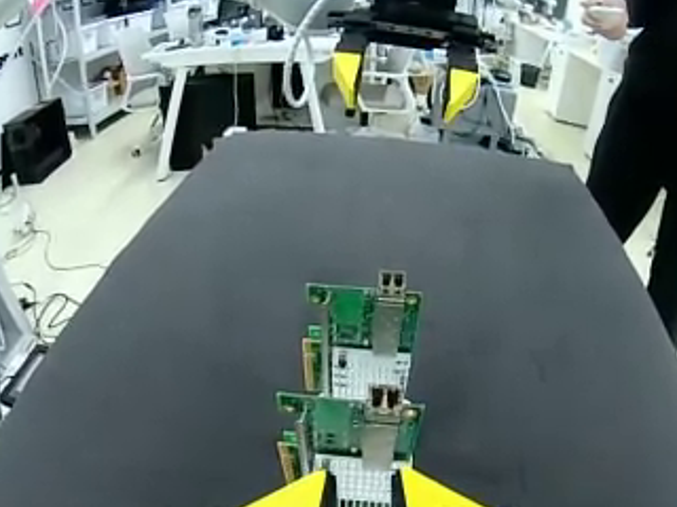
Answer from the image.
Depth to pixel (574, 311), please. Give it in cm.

43.7 cm

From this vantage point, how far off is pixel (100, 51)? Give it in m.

3.192 m

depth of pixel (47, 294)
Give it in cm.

171.5 cm

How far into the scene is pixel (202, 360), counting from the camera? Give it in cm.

39.4 cm

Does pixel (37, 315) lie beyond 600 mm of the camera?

yes

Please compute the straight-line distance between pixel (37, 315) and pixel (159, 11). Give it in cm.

344.1 cm

